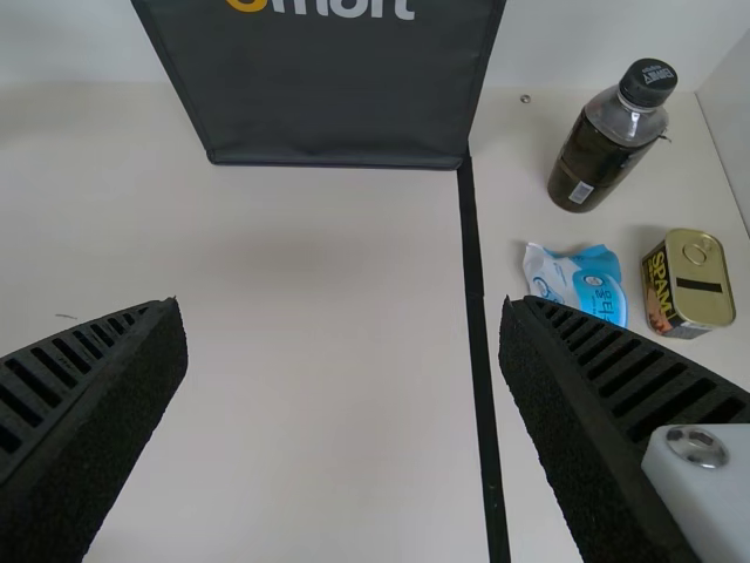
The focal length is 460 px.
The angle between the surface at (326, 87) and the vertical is 2 degrees.
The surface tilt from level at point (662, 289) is 89 degrees.
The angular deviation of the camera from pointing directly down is 24 degrees.
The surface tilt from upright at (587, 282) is 64 degrees.
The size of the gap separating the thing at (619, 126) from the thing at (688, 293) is 67 mm.
